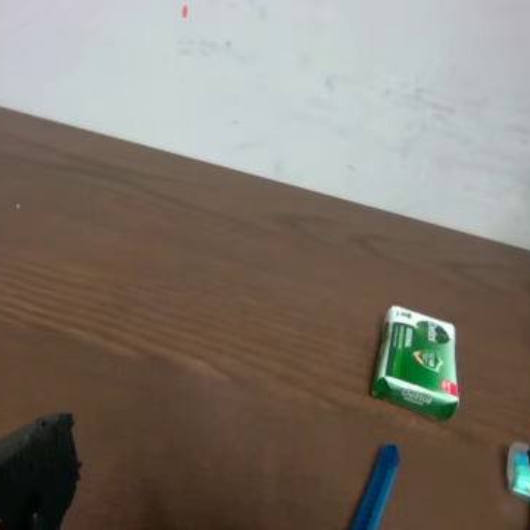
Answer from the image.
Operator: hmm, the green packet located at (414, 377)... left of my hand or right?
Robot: right
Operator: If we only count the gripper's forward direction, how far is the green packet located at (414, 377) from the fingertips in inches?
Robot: 7.6
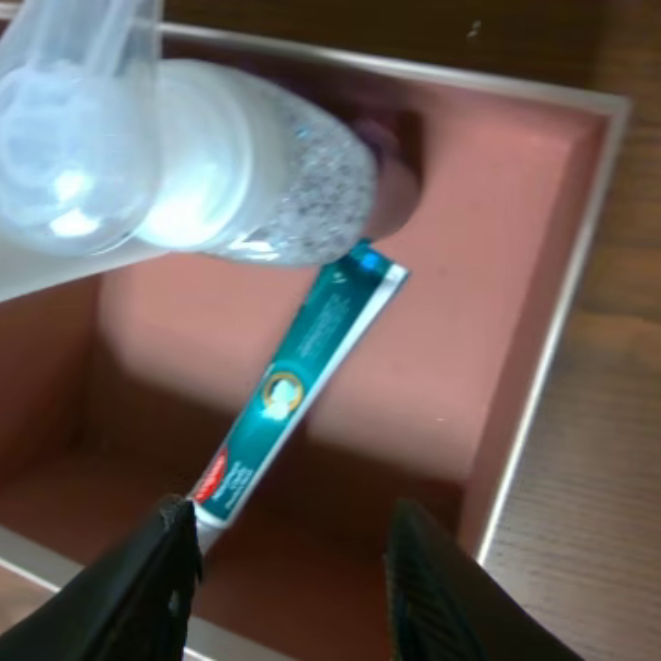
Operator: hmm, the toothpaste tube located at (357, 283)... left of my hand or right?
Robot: right
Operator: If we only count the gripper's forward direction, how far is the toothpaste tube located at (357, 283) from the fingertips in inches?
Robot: 6.0
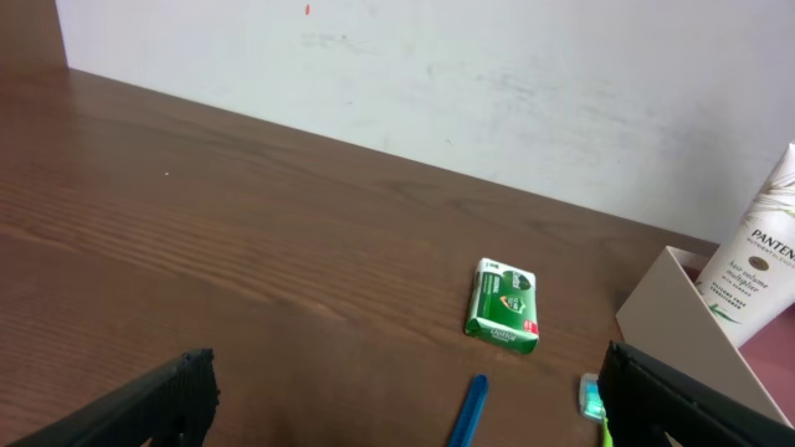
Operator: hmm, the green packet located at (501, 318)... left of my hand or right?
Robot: right
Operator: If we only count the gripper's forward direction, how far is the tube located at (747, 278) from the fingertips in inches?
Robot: 6.9
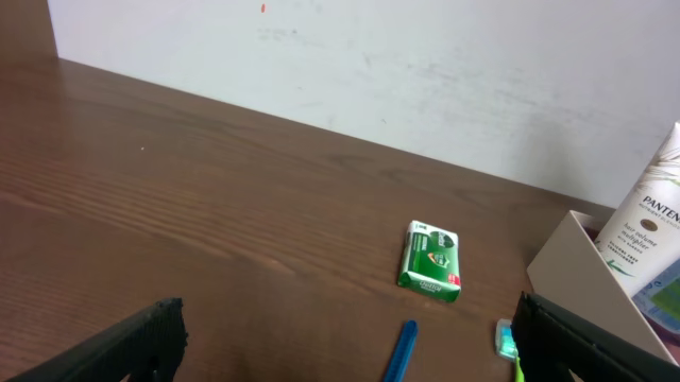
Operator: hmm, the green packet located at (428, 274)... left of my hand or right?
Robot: right
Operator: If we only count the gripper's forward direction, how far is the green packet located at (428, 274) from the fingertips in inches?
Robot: 7.5
